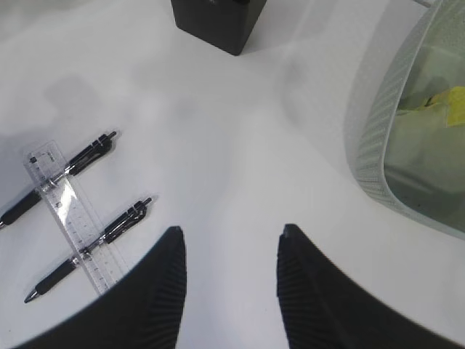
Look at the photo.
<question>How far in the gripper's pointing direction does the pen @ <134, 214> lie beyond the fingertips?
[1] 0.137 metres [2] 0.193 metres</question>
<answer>[2]</answer>
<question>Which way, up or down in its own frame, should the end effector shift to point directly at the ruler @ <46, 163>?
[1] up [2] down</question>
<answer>[2]</answer>
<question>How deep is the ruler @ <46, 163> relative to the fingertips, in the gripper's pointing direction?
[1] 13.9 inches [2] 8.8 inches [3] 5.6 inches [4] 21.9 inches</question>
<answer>[2]</answer>
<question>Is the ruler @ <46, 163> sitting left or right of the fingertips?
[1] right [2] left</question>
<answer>[2]</answer>
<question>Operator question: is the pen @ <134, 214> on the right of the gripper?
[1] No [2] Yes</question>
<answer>[1]</answer>
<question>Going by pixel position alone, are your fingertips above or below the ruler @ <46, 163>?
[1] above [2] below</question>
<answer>[2]</answer>
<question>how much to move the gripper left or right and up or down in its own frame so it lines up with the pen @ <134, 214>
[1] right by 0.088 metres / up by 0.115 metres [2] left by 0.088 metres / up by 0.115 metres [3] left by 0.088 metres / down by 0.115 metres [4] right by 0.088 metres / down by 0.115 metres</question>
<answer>[3]</answer>
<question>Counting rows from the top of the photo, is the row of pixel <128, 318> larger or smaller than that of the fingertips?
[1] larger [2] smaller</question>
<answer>[1]</answer>
